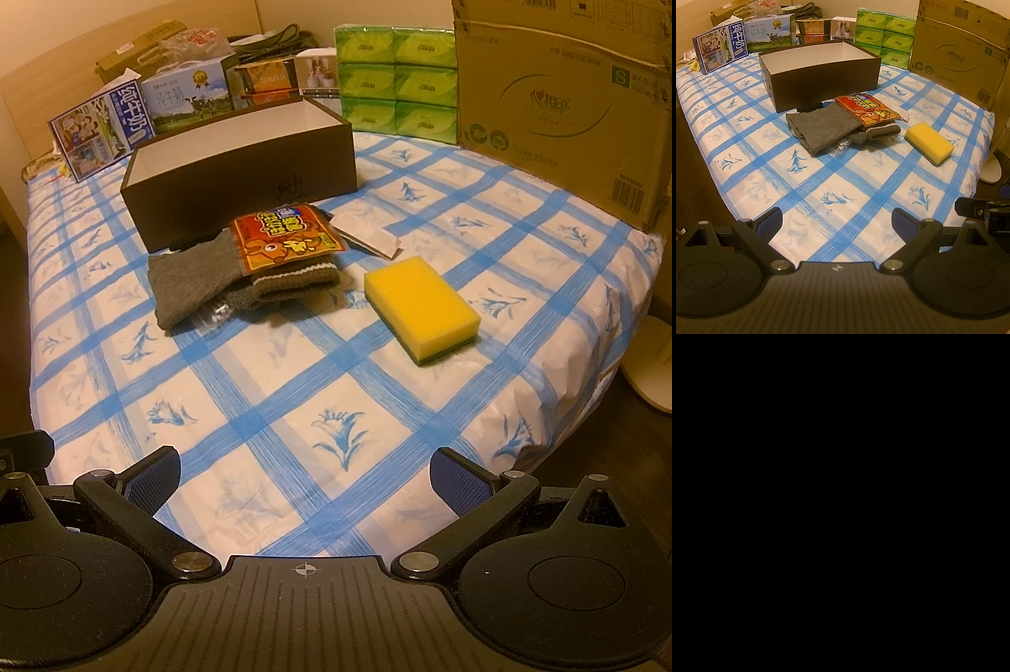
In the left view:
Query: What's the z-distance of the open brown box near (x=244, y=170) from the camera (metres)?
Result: 0.497 metres.
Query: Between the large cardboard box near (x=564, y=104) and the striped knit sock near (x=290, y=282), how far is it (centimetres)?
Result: 52.2 centimetres.
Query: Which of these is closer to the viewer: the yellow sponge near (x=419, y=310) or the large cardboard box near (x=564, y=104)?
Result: The yellow sponge.
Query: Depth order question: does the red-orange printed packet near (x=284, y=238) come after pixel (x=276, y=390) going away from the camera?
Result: Yes.
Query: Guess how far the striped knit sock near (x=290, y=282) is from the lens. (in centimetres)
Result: 37.6 centimetres.
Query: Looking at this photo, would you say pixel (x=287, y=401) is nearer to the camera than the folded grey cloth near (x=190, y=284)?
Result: Yes.
